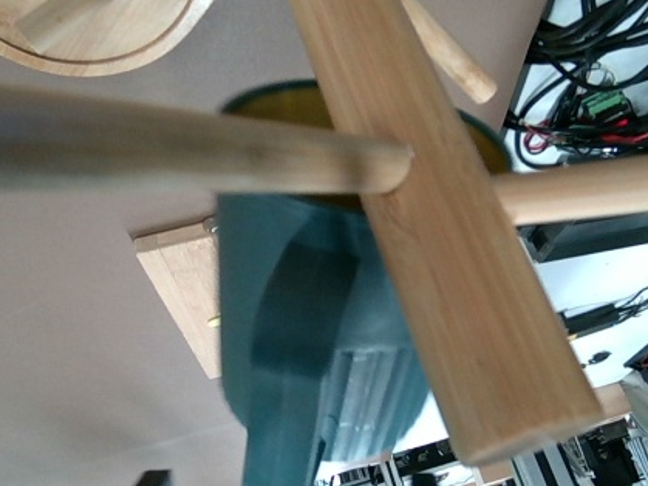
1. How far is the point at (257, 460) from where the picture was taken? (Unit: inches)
6.1 in
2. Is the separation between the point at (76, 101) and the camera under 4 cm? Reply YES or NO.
NO
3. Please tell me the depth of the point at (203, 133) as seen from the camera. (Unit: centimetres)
7.3 cm
